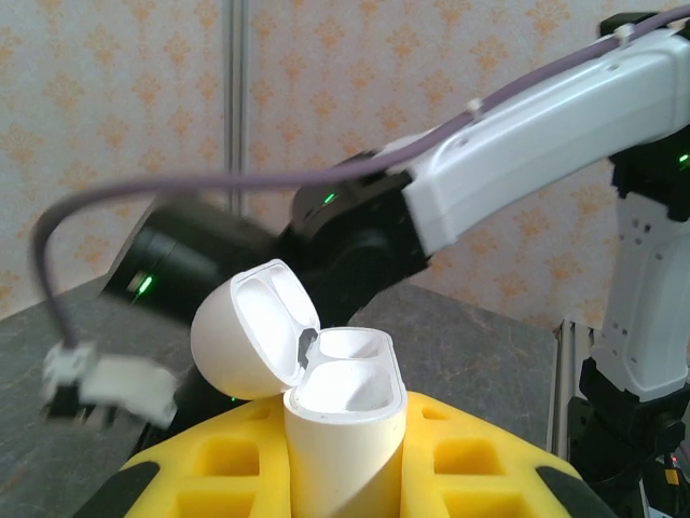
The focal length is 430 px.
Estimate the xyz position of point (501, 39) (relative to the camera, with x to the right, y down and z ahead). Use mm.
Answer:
(249, -338, 645)

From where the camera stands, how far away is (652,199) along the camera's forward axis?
0.31 m

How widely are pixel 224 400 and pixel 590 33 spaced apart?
681 mm

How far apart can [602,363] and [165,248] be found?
43.4cm

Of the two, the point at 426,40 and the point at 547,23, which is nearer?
the point at 547,23

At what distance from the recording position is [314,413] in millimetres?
66

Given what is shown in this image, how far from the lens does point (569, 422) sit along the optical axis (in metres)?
0.54

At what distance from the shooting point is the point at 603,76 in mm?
228

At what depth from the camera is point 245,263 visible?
0.739ft

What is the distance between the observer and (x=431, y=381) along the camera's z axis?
574 millimetres

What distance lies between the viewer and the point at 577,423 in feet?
1.74

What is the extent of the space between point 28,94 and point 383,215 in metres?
0.58

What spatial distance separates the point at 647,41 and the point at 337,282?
0.22 metres

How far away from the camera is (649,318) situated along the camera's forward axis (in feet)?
1.17

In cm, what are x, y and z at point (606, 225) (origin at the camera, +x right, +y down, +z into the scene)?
(42.4, -5.6, 66.9)

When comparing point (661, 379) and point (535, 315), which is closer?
point (661, 379)

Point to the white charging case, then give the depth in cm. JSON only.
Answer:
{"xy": [345, 432], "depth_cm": 6.3}

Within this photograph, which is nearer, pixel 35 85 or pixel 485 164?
pixel 485 164
